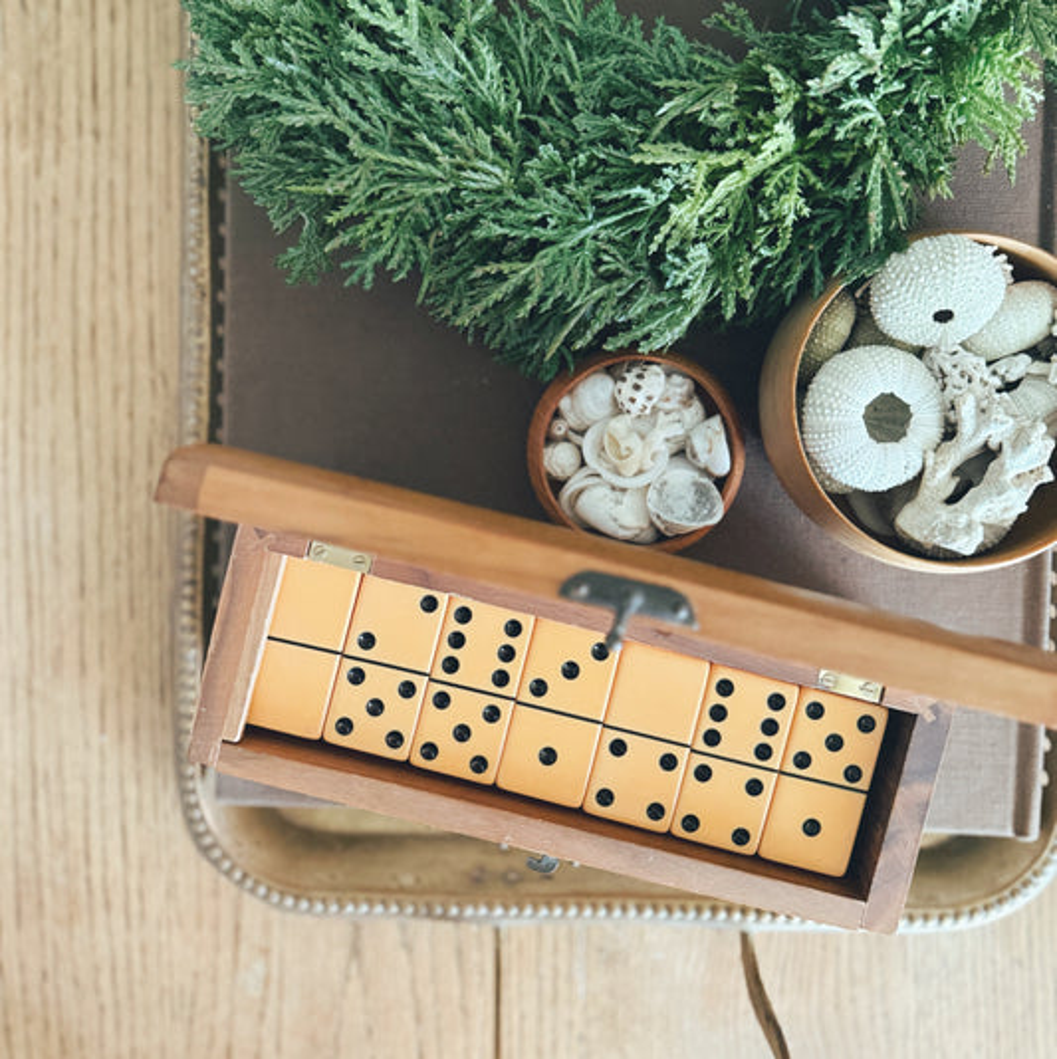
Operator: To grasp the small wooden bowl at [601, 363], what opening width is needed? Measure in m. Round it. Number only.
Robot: 0.06
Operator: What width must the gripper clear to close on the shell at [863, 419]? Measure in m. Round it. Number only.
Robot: 0.04
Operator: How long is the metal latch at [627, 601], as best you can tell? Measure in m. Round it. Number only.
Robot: 0.03
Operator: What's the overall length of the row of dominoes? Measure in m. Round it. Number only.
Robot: 0.18
